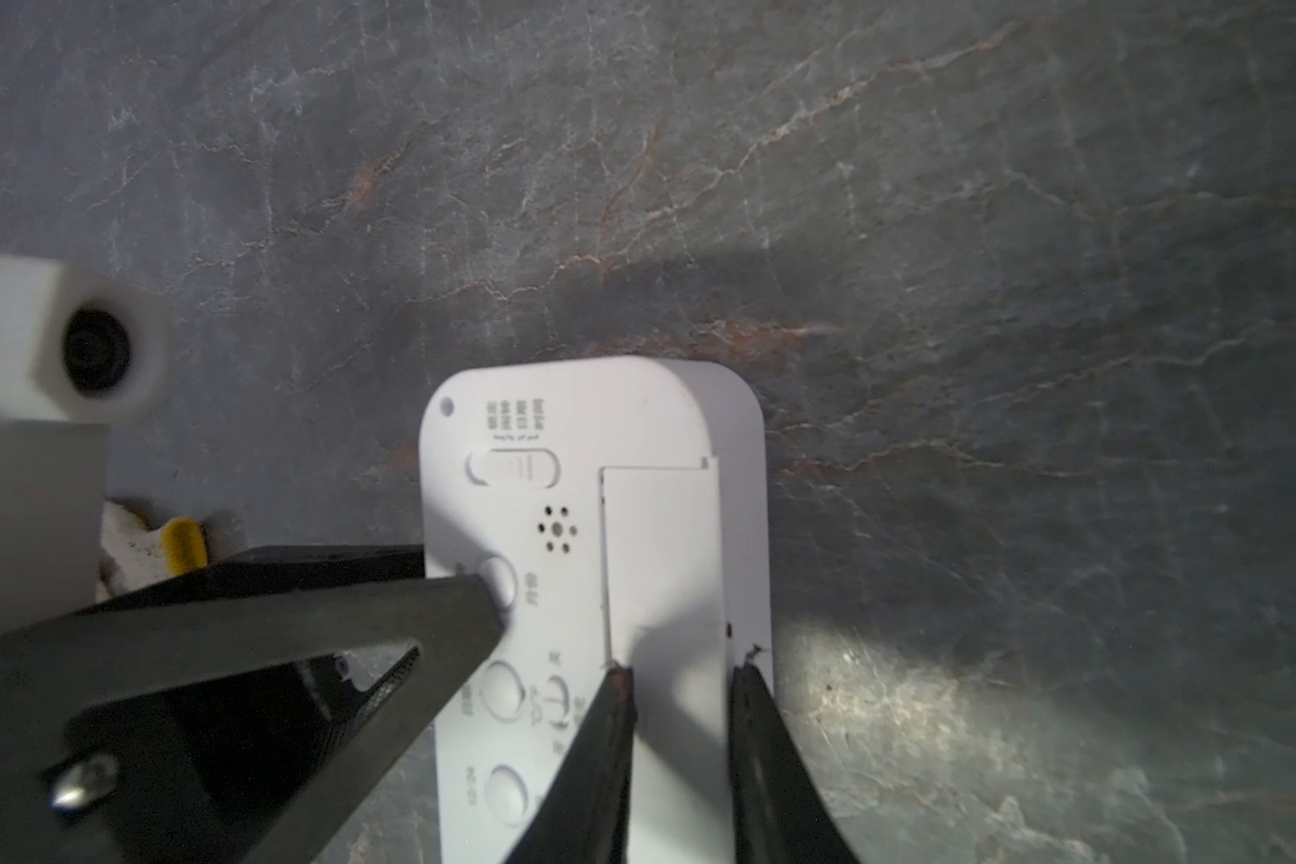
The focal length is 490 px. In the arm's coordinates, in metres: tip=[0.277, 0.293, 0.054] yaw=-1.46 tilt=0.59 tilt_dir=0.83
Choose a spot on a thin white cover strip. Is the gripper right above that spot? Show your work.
Thin white cover strip: pixel (662, 541)
Spot straight below the gripper: (678, 699)
Error right in the picture ≈ -0.002 m
Error up in the picture ≈ 0.030 m
Picture right, in the arm's axes = (cos(yaw), sin(yaw)) = (cos(-1.46), sin(-1.46)) = (0.111, -0.994)
Picture up, in the arm's axes = (-sin(yaw), cos(yaw)) = (0.994, 0.111)
Move = error right × picture right + error up × picture up = -0.002 × (0.111, -0.994) + 0.030 × (0.994, 0.111) = (0.030, 0.005) m
New position = tip + move = (0.277, 0.293) + (0.030, 0.005) = (0.307, 0.298) m
Distance to move = √(0.030² + 0.005²) = 0.030 m
Lined up (within 0.02 m)? 0.030 ≥ 0.02, so no
